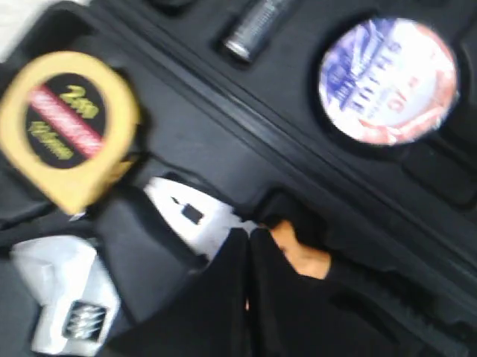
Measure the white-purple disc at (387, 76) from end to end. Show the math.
True size ~ 5.0 cm
Edge pixels: (387, 18), (387, 145)
Apparent size = 145 - 18 = 127 px
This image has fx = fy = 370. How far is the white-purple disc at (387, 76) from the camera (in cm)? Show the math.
Distance from the camera = focal length * true size / apparent size = 370 * 5.0 / 127 = 14.6 cm
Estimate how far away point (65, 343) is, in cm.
15.8
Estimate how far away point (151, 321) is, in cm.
6.4
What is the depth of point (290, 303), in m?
0.07
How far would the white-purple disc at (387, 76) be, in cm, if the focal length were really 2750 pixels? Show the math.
Distance from the camera = focal length * true size / apparent size = 2750 * 5.0 / 127 = 108.3 cm
